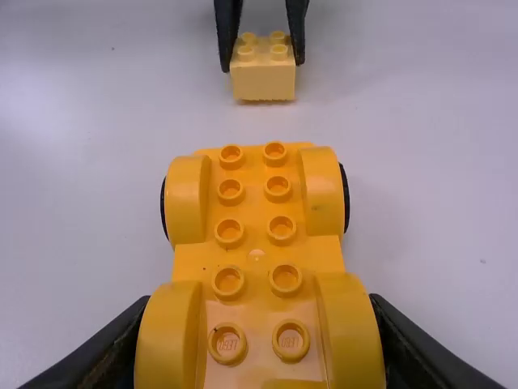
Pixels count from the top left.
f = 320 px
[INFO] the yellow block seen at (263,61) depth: 0.163 m
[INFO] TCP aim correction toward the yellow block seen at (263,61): right by 0.001 m, then up by 0.065 m
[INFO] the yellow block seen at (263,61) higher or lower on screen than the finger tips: higher
